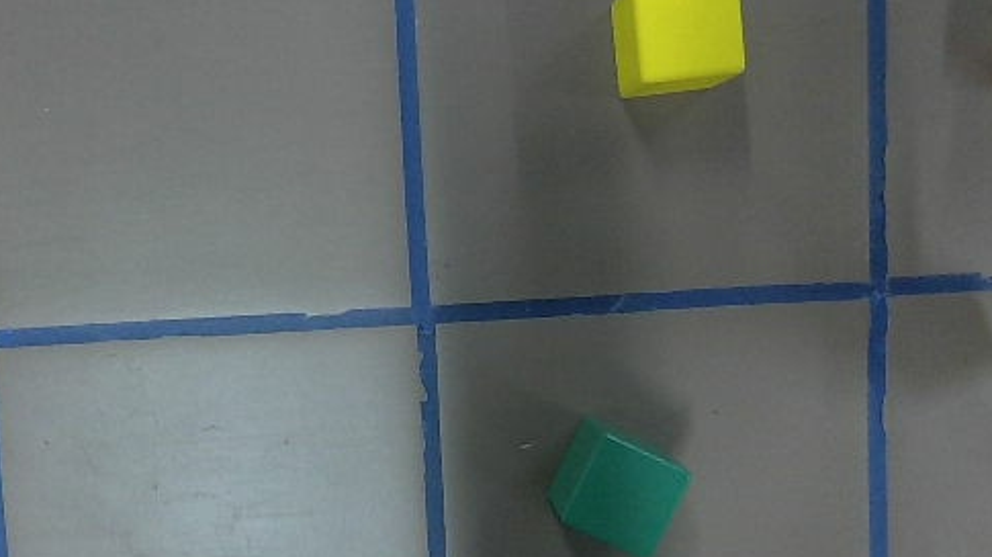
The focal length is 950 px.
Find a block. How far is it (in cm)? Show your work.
Position in the image: (675, 23)
Edges: (615, 39), (740, 23)
Size in pixels = sqrt((740 - 615)^2 + (39 - 23)^2) = 126 px
Actual size: about 5.9 cm
Depth = focal length * actual size / size in pixels = 950 * 5.9 / 126 = 44.5 cm
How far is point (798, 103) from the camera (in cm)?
49.5
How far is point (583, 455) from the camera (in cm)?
47.5
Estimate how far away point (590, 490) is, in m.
0.461
